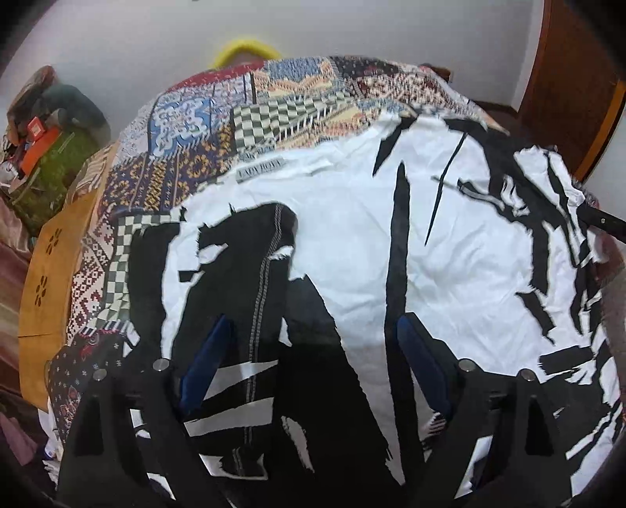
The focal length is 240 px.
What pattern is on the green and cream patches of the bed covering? Those patches have a checkerboard pattern.
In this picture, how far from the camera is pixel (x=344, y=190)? 16.2 cm.
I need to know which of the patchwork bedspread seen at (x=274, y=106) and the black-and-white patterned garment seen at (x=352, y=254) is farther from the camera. The patchwork bedspread.
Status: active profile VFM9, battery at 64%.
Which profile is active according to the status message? The active profile is VFM9.
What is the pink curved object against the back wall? The curved object by the back wall is yellow, not pink, and it isn't clear what it is.
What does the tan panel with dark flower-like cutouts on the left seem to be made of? It seems to be made of wood.
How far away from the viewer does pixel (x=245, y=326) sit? 12.8 cm.
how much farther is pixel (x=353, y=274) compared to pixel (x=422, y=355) 5.0 cm.
